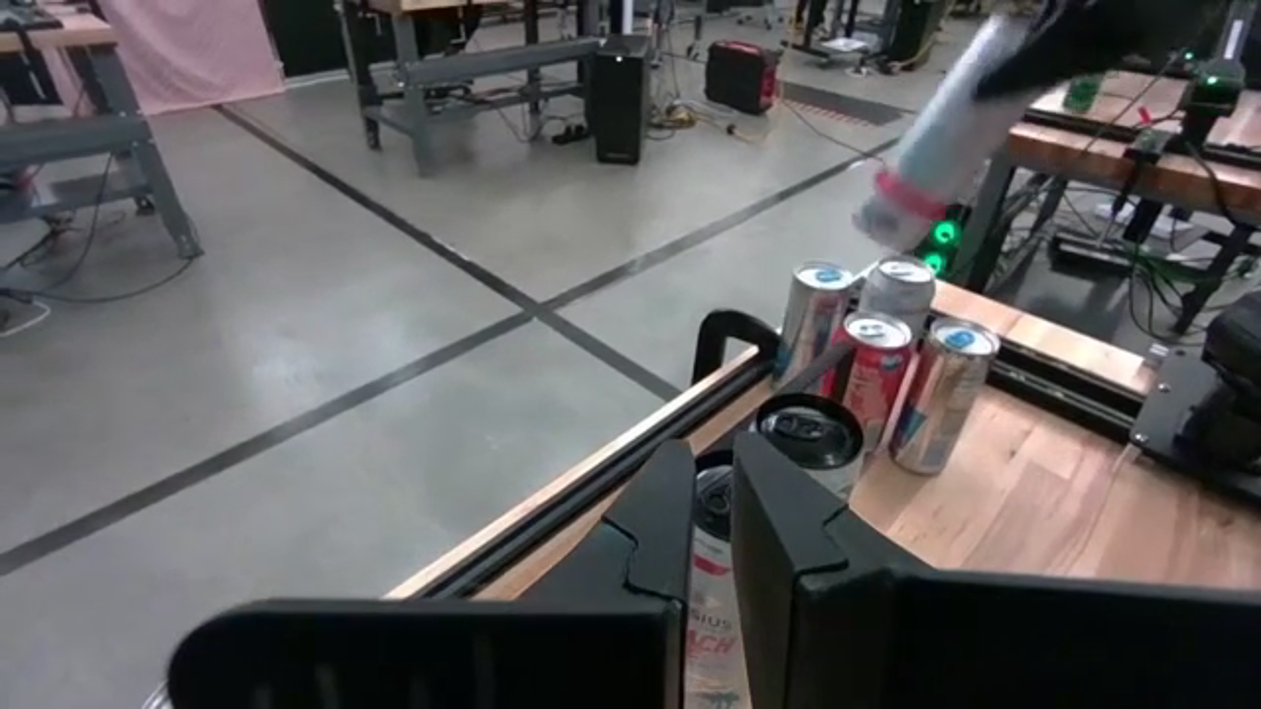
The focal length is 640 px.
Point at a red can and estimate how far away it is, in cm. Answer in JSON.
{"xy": [877, 333], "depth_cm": 53.0}
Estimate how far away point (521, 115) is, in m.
4.183
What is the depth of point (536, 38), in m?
3.701
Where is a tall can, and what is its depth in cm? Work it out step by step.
Pixel: (899, 288)
Edge pixels: (866, 283), (930, 304)
Span in pixels = √((930 − 866)² + (304 − 283)²) = 67 px
Physical span ≈ 5.8 cm
Distance from the camera = focal length × physical span ÷ span in pixels = 640 × 5.8 ÷ 67 = 55.4 cm
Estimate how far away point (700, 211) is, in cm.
315.6
